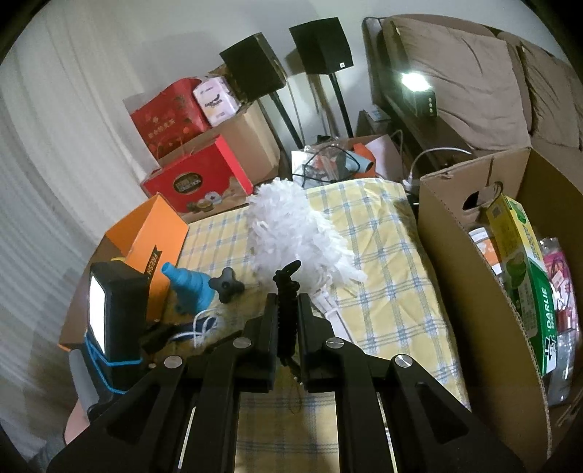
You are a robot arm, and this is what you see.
Determine the distance from the open cardboard box at pixel [474, 291] to pixel [190, 321].
Answer:
About 32.3cm
In this photo, does pixel [206, 333] lie less than 40cm from the point the shot was taken from? Answer yes or no.
Answer:
Yes
From the camera, how far is the black strap at pixel [286, 302]?
Answer:
About 11.0cm
